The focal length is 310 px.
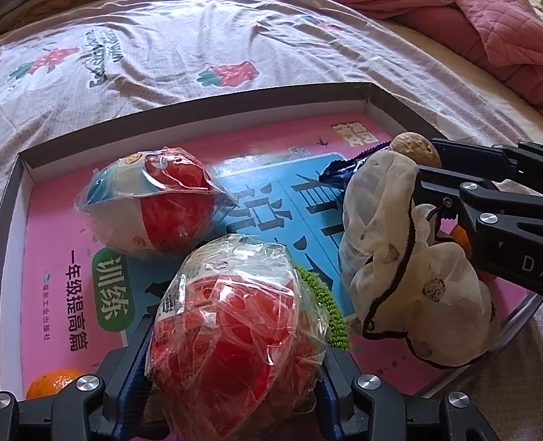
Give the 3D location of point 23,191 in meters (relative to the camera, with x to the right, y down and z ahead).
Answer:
(-0.166, -0.023, 0.163)

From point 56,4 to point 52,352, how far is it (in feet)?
3.720

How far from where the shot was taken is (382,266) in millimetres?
91

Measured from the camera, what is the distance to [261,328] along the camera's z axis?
71 mm

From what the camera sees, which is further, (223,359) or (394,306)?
(394,306)

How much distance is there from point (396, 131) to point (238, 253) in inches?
8.44

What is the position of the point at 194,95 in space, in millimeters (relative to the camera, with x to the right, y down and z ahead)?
(-71, -122, 278)

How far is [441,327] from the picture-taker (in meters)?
0.088

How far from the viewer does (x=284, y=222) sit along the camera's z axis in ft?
0.582

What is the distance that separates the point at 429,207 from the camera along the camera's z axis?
124 millimetres

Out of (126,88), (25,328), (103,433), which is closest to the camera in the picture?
(103,433)

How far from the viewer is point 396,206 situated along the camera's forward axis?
87 mm

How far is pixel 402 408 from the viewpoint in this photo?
0.215 feet

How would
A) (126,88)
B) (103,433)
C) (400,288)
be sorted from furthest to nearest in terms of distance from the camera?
(126,88) → (400,288) → (103,433)

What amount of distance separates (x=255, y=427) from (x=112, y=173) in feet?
0.375

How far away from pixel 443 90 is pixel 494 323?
1.246 ft

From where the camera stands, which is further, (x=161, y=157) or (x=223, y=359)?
(x=161, y=157)

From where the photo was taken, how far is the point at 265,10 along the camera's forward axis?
487 millimetres

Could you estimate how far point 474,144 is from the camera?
0.260 meters

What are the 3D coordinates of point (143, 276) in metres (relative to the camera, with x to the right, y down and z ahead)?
(-0.064, 0.028, 0.147)

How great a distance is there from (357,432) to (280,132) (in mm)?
212

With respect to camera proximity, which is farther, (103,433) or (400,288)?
(400,288)

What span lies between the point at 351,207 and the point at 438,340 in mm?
61
